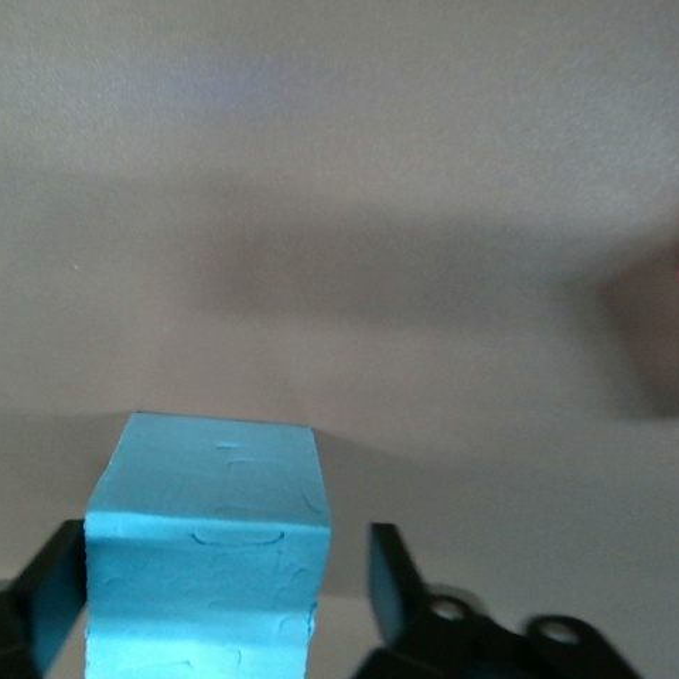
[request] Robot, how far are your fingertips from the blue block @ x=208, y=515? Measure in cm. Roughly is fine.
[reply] 3 centimeters
